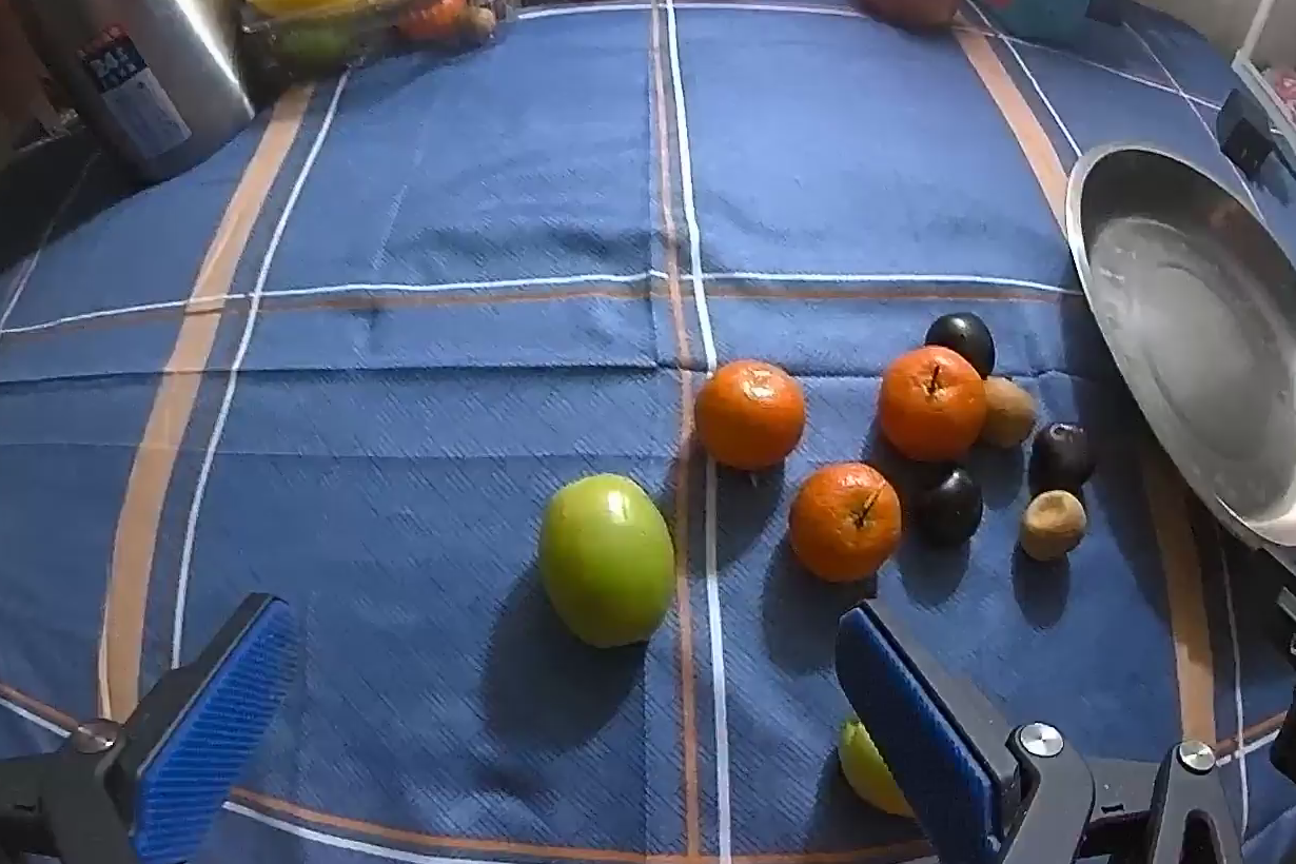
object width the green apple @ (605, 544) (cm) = 3.8
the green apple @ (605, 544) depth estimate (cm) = 17.3
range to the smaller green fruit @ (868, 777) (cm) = 14.5
